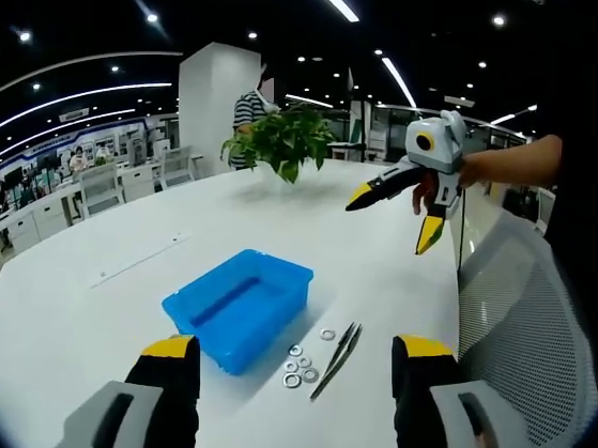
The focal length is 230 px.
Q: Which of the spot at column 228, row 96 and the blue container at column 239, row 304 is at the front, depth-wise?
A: the blue container at column 239, row 304
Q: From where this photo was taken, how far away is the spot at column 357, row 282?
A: around 0.36 meters
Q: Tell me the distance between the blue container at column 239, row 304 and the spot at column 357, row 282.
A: around 0.19 meters
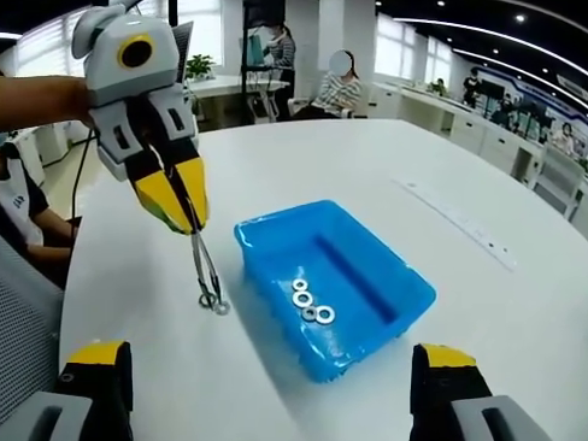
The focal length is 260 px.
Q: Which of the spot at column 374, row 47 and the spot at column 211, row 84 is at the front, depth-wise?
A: the spot at column 211, row 84
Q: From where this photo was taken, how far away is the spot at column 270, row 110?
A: around 2.27 meters
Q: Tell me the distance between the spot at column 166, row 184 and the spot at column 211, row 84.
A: around 2.42 meters
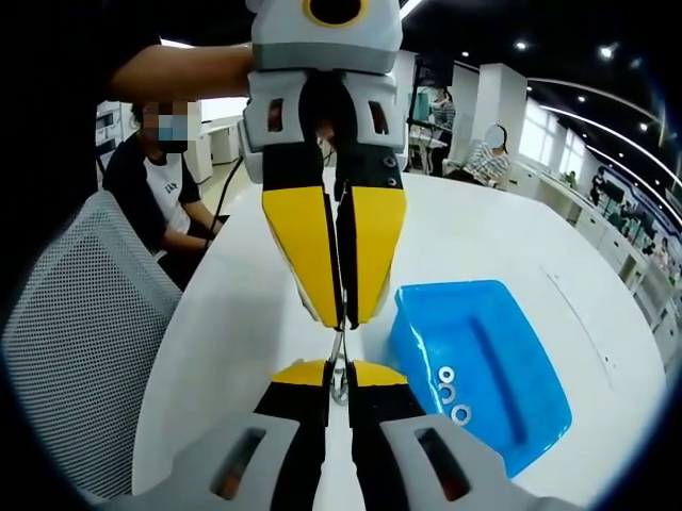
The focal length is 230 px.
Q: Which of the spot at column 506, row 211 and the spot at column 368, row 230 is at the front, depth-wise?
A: the spot at column 368, row 230
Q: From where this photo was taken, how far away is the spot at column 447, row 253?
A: around 0.31 meters
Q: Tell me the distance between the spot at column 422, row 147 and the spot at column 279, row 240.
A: around 2.32 meters
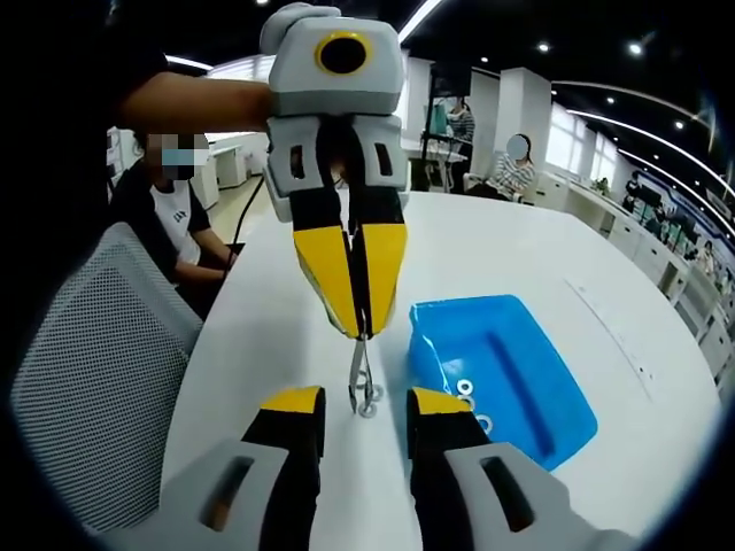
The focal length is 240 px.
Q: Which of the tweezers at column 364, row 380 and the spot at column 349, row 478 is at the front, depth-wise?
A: the spot at column 349, row 478
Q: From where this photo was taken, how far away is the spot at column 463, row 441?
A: around 0.06 meters
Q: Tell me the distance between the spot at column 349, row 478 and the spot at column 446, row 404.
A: around 0.11 meters
